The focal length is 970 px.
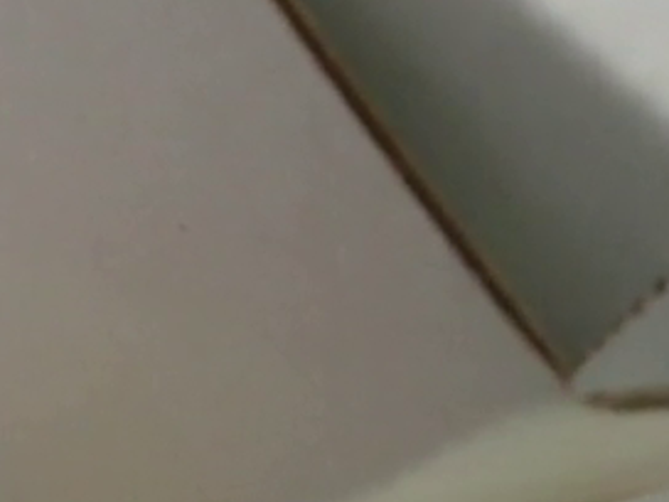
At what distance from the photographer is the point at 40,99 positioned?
0.065 m

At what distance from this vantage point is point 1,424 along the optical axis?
0.089m

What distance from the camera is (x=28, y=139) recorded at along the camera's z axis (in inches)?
2.67

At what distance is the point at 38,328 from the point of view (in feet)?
0.252

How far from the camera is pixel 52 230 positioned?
7.0cm

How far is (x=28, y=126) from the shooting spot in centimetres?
6.7

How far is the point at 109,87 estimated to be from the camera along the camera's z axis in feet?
0.194

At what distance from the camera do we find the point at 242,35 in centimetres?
5.1

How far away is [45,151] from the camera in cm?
6.7
